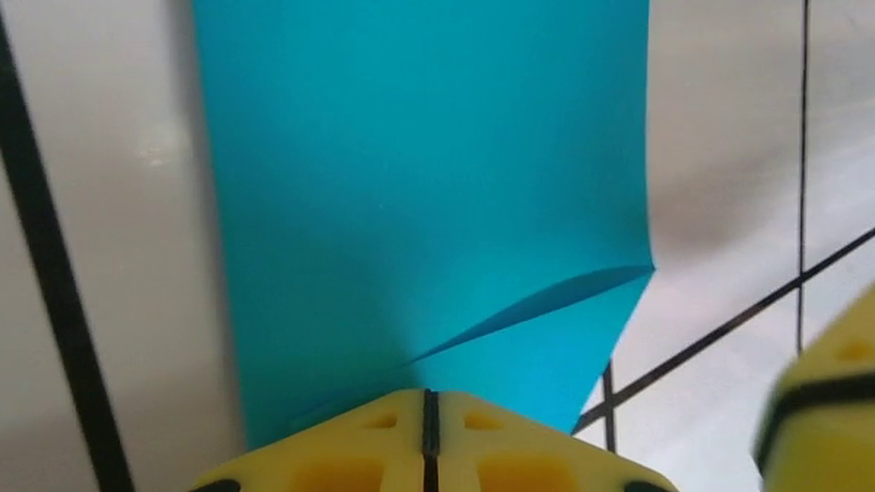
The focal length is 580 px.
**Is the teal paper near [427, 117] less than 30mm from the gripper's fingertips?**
No

